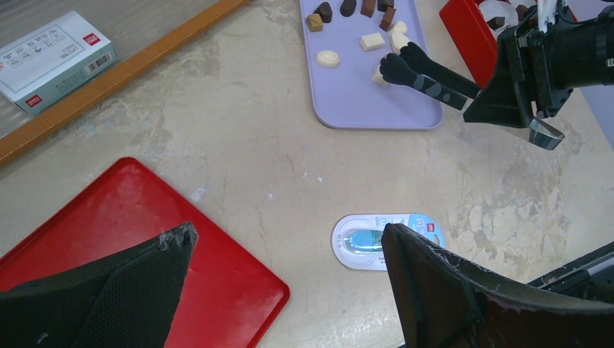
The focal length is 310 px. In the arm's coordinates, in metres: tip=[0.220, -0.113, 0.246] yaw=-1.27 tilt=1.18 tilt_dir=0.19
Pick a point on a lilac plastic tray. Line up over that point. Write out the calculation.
Lilac plastic tray: pixel (355, 104)
Where the gripper would land: (251, 263)
Gap right in the picture ≈ 0.138 m
Gap up in the picture ≈ 0.232 m
Picture right, in the arm's axes = (cos(yaw), sin(yaw)) = (cos(-1.27), sin(-1.27)) = (0.296, -0.955)
Picture up, in the arm's axes = (-sin(yaw), cos(yaw)) = (0.955, 0.296)
Move = gap right × picture right + gap up × picture up = 0.138 × (0.296, -0.955) + 0.232 × (0.955, 0.296) = (0.262, -0.063) m
New position = tip + move = (0.220, -0.113) + (0.262, -0.063) = (0.482, -0.176) m
Length of the move = √(0.262² + (-0.063)²) = 0.269 m
Lined up before moving (within 0.02 m)? 0.269 ≥ 0.02, so no
